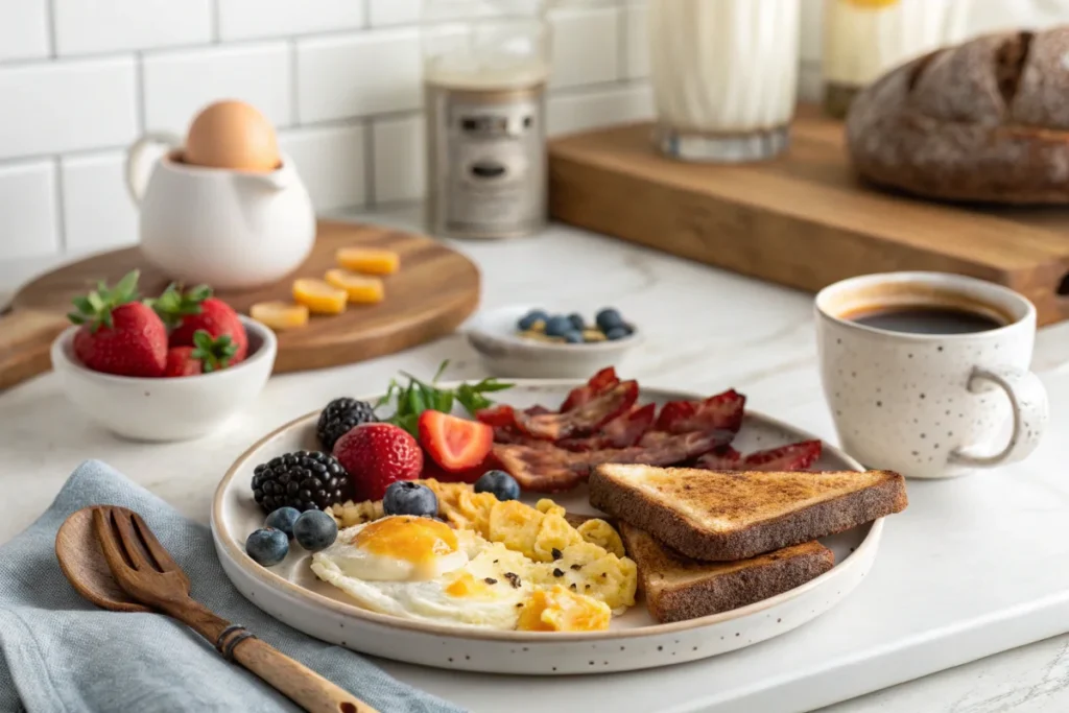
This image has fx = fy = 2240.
How much extra depth does the white bowl of strawberries at (161,361) have over the toast slice at (742,504)?
a. 29.9 centimeters b. 14.2 centimeters

b. 14.2 centimeters

Estimate the real-world distance between the white bowl of strawberries at (161,361) and the white speckled plate at (522,648).
a. 18.9 centimeters b. 29.7 centimeters c. 73.4 centimeters d. 46.7 centimeters

b. 29.7 centimeters

camera to the white speckled plate distance pls
a. 155.9 centimeters b. 48.6 centimeters c. 87.0 centimeters

c. 87.0 centimeters

As seen in the photo, which lies farther from the camera: the speckled coffee mug or the white ceramic pitcher?
a. the white ceramic pitcher b. the speckled coffee mug

a. the white ceramic pitcher

